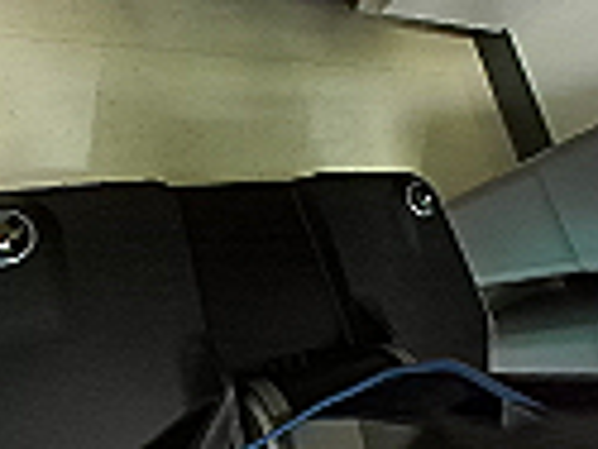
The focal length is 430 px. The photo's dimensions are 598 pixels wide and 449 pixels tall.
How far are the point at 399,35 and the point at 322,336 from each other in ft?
3.403

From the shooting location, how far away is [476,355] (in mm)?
624

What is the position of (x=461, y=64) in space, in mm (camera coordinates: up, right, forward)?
(505, 510, 1367)

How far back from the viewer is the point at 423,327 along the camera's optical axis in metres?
0.600

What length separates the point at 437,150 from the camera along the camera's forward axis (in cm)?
119.5

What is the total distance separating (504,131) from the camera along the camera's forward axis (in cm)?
136.2

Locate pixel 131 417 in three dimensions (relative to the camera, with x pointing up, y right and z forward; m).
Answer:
(-0.188, -0.163, 0.419)

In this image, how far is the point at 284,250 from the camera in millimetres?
589

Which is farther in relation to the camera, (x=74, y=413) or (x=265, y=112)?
(x=265, y=112)

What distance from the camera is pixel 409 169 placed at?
1.119m

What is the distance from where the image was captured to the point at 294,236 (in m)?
0.606

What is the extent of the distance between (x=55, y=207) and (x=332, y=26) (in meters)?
0.930

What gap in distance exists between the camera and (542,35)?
1.254 meters

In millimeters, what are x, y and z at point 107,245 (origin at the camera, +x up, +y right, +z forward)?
(-23, -207, 467)

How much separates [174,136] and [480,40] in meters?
1.097

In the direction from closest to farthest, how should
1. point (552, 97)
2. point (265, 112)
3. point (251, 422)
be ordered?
point (251, 422) → point (265, 112) → point (552, 97)

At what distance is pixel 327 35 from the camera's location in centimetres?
113.4

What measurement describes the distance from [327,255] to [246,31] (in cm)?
67.0

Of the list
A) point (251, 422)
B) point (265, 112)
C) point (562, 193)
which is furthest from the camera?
point (265, 112)

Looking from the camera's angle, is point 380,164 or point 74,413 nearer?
point 74,413

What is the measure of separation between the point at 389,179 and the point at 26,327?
51.3 cm

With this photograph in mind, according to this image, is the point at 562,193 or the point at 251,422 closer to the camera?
the point at 251,422

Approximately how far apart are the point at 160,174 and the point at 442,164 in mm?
753
